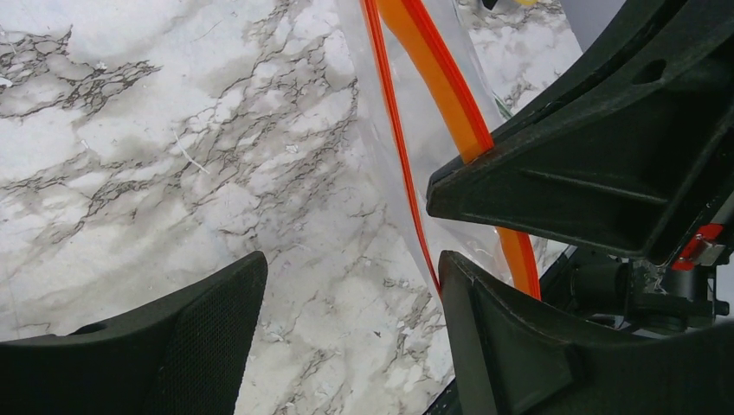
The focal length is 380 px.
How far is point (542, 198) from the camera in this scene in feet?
0.45

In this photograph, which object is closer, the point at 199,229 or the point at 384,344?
the point at 199,229

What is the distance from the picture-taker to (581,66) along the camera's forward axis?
0.439 feet

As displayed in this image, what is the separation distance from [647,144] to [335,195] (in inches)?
9.86

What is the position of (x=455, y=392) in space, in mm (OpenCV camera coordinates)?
(86, 182, 377)

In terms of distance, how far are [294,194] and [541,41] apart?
426 mm

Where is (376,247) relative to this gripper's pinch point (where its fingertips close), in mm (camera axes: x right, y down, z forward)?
(13, 15, 206)

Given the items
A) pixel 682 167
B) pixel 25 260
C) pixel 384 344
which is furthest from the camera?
pixel 384 344

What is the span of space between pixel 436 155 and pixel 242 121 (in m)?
0.20

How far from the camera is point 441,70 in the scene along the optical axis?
0.396ft

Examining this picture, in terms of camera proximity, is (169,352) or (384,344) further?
(384,344)

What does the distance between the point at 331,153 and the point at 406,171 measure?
0.271ft

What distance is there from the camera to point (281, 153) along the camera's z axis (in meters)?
0.32

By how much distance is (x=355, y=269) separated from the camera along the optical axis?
13.45 inches

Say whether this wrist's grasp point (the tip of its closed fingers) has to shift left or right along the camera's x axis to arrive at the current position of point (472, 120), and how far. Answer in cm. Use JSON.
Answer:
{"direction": "right", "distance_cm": 4.3}

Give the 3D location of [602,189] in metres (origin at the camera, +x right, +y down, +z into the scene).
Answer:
(0.081, -0.008, 0.130)

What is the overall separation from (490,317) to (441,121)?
352 mm

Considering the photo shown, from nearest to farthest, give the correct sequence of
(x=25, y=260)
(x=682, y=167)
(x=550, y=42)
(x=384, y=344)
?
(x=682, y=167)
(x=25, y=260)
(x=384, y=344)
(x=550, y=42)

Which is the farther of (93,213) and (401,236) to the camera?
(401,236)

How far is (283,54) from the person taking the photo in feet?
1.10

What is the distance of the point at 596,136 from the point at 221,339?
0.13m

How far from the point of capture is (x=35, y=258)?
0.24m

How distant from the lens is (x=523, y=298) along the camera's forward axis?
0.308 ft

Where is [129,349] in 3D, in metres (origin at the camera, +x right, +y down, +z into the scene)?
(-0.041, 0.023, 0.063)

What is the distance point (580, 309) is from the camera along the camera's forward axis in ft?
1.50

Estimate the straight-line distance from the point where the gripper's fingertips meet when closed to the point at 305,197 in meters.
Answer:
0.19

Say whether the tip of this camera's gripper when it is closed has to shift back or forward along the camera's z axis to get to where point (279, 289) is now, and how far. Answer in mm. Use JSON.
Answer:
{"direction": "forward", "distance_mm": 158}
